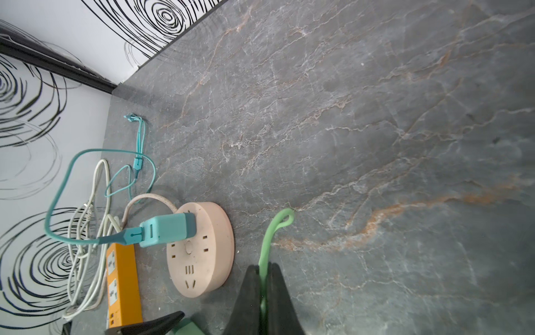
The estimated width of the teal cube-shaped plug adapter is 2.7 cm.
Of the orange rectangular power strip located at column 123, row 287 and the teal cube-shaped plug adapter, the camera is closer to the teal cube-shaped plug adapter.
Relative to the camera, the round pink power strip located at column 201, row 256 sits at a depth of 21.0 cm.
